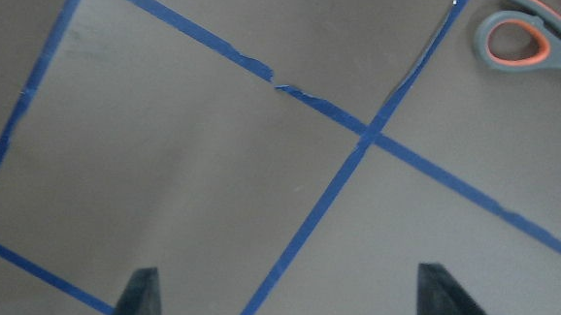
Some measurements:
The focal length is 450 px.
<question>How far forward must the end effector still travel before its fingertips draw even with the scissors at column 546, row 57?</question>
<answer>15.3 centimeters</answer>
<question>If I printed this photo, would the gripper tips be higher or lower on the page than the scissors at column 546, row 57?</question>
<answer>lower</answer>
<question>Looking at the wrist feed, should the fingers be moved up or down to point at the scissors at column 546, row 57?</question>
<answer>up</answer>
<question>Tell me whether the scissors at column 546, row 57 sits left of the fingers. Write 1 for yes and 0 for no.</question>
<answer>0</answer>
